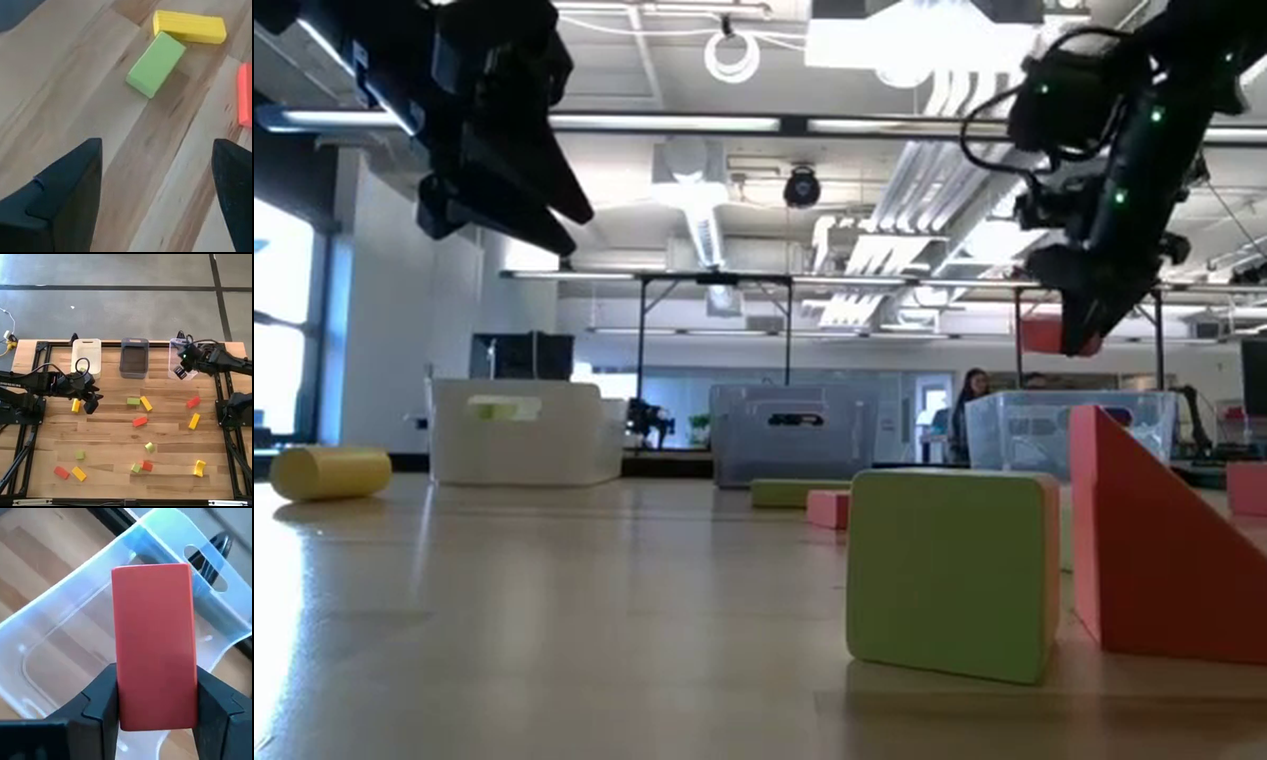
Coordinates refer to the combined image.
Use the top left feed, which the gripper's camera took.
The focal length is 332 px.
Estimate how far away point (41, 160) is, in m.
0.250
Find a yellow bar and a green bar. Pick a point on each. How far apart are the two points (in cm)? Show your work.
Yellow bar: at (189, 26), depth ≈ 32.2 cm
Green bar: at (156, 63), depth ≈ 29.6 cm
Gap in the image plane ≈ 5.2 cm
Depth gap = 32.2 - 29.6 = 2.6 cm
Distance = √(gap in the image plane² + depth gap²) = √(5.2² + 2.6²) = 5.8 cm
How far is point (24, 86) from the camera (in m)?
0.270
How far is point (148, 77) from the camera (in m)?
0.289
